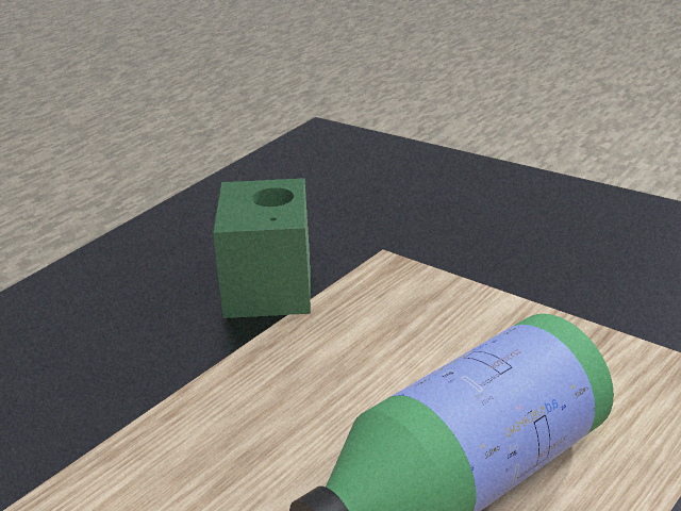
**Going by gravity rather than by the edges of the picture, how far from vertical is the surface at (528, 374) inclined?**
Approximately 64°.

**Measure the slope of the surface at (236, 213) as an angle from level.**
Approximately 0°.

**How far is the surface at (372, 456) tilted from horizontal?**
Approximately 31°.

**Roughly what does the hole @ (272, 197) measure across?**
Approximately 27 mm.

